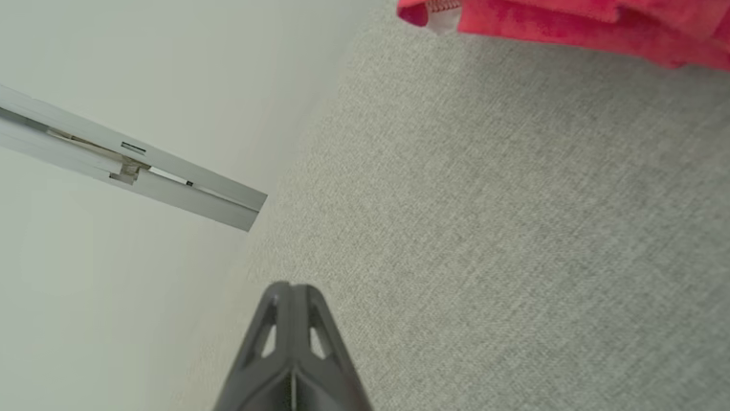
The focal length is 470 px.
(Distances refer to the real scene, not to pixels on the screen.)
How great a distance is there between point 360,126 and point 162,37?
0.333m

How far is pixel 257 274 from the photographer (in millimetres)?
354

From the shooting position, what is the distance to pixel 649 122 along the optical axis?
0.510ft

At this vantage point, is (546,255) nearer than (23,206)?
Yes

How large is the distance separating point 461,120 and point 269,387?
0.176 m

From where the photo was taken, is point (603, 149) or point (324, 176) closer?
point (603, 149)

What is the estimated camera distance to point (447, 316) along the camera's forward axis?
7.35 inches

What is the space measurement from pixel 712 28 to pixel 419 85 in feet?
0.522

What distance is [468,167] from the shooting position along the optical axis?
0.683 ft

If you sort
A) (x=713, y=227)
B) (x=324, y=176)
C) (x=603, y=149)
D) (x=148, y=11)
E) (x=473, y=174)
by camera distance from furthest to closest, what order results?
(x=148, y=11)
(x=324, y=176)
(x=473, y=174)
(x=603, y=149)
(x=713, y=227)

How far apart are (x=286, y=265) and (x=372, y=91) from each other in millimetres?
125

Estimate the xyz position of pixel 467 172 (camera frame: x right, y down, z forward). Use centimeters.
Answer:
(4.1, -1.3, 20.8)

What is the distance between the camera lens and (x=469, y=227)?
195 mm

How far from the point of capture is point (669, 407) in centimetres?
12.4

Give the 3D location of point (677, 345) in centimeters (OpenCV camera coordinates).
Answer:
(7.7, 3.5, 12.8)

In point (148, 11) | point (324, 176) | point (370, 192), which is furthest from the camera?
point (148, 11)

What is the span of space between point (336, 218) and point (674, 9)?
19.3cm

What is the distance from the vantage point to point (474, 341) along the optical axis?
17.3 cm

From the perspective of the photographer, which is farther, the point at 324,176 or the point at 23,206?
the point at 23,206

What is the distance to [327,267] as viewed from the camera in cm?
26.8

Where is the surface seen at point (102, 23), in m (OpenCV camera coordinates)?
(-0.276, -0.195, 0.478)

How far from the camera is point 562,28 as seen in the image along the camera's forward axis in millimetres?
139

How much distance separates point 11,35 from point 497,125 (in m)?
0.495
